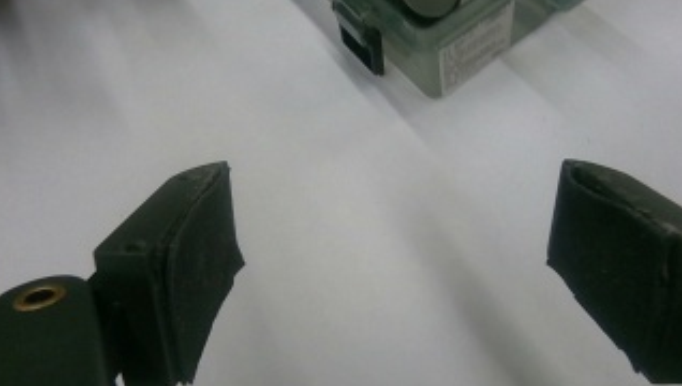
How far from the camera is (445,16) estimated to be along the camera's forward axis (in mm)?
159

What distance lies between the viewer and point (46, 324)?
2.49 inches

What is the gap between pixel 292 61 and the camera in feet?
0.72

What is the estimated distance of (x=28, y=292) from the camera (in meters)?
0.07

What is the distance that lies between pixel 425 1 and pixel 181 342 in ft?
0.45

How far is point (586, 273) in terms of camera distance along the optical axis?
0.286ft

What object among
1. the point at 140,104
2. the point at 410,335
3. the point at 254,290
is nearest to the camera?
the point at 410,335

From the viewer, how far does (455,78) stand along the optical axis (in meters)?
0.18

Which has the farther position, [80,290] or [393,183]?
[393,183]

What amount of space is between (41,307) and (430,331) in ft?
0.38

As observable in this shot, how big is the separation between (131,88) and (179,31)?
0.04 meters

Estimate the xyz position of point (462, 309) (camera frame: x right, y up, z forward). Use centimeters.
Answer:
(4.0, -3.9, 15.2)

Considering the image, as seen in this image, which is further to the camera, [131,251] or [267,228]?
[267,228]

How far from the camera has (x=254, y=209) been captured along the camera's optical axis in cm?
19.0

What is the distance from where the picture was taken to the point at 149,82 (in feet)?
0.78

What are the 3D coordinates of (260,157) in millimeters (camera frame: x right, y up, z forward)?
(-34, 15, 200)

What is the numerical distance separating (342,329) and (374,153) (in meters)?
0.07

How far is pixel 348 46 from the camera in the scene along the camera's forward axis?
0.678 feet

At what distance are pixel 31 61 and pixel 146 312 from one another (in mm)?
266

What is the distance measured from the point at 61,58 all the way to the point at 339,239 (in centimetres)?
20.2

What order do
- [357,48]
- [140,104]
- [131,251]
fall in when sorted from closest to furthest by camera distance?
[131,251]
[357,48]
[140,104]

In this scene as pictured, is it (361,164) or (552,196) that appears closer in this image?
(552,196)

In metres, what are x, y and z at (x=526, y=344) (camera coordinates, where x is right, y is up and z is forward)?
(0.058, -0.048, 0.143)
